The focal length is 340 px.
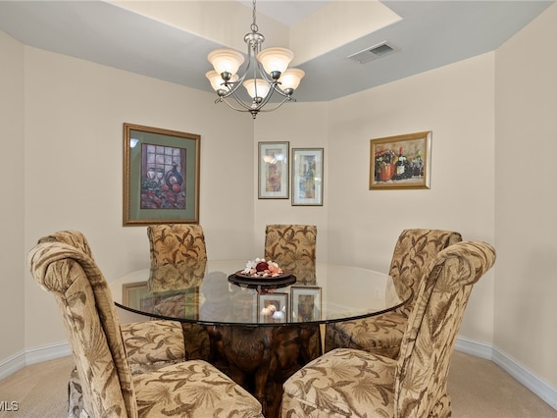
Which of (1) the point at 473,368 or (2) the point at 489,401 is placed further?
(1) the point at 473,368

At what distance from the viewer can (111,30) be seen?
235 centimetres

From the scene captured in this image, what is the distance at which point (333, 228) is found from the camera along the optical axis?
394cm

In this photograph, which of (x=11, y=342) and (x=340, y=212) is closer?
(x=11, y=342)

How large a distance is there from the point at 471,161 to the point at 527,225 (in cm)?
72

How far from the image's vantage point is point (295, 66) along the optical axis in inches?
119

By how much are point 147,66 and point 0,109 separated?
3.82ft

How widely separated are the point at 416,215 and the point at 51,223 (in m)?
3.21

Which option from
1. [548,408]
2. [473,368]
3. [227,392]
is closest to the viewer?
[227,392]

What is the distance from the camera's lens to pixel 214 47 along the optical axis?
2620mm

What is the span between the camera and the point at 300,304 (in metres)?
1.58

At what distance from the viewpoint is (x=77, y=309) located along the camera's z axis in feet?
2.80

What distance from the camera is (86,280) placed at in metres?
0.86

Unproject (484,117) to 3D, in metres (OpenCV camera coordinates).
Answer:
(1.70, -0.76, 2.86)

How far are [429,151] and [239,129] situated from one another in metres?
2.03

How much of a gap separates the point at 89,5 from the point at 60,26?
416mm

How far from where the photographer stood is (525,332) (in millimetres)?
2457

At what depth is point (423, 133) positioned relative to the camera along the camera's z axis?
3.20 m

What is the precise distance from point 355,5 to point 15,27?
2.43 m

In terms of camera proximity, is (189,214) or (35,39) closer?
(35,39)

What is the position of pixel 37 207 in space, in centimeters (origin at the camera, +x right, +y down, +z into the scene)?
(-192, -1, 262)

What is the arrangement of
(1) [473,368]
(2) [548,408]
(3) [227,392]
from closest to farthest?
(3) [227,392]
(2) [548,408]
(1) [473,368]

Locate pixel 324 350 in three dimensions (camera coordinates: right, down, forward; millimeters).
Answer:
(295, 925, 2225)
